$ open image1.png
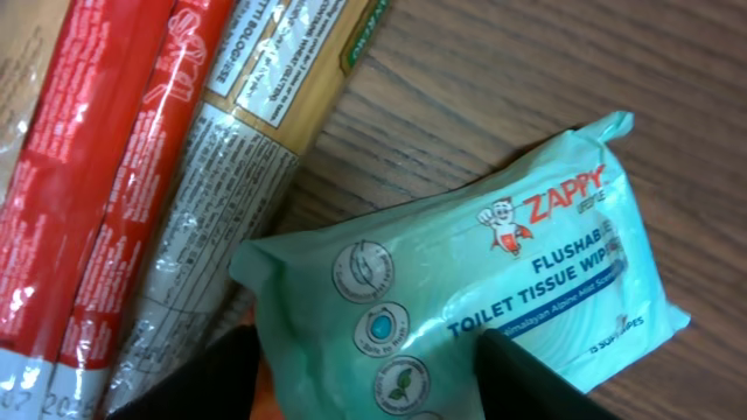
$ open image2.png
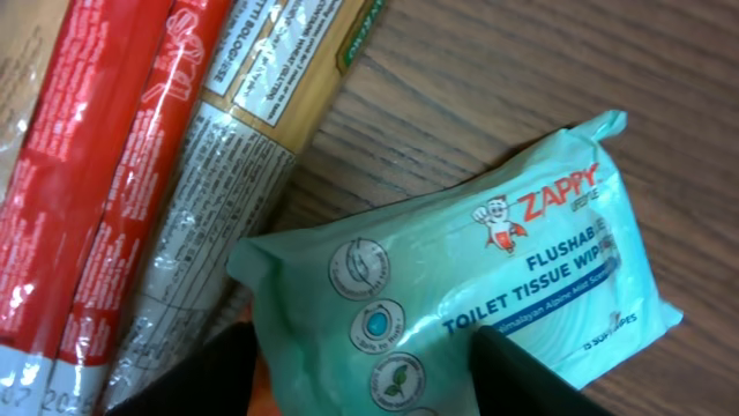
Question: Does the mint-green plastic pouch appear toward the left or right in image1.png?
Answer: right

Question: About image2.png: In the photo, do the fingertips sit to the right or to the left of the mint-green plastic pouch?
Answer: left

